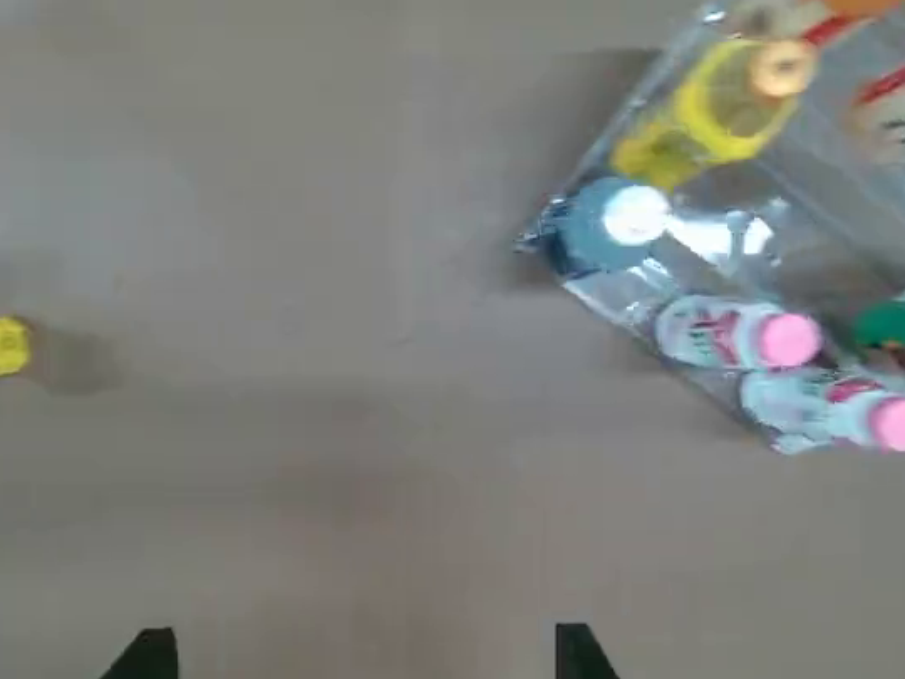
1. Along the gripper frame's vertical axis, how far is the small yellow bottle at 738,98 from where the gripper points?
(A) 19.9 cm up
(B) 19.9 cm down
A
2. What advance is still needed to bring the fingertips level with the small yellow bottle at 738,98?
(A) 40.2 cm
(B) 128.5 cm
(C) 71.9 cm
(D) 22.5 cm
D
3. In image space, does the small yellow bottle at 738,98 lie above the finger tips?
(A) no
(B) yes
B
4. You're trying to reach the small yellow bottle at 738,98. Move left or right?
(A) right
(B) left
A
